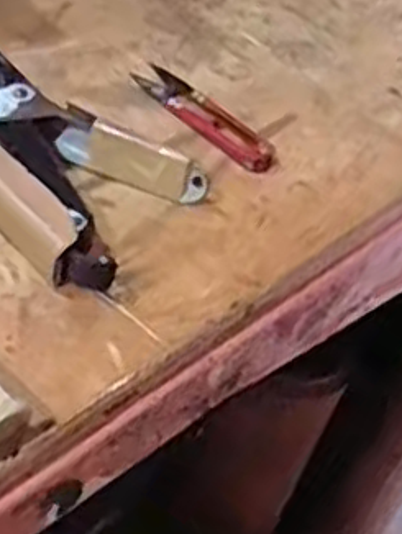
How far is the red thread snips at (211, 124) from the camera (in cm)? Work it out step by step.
Edges: (133, 73), (267, 171)
Real size ≈ 8.7 cm
Apparent size = √((267 - 133)² + (171 - 73)²) = 166 px
Focal length ≈ 920 px
Distance = focal length · real size / apparent size = 920 · 8.7 / 166 = 48.2 cm
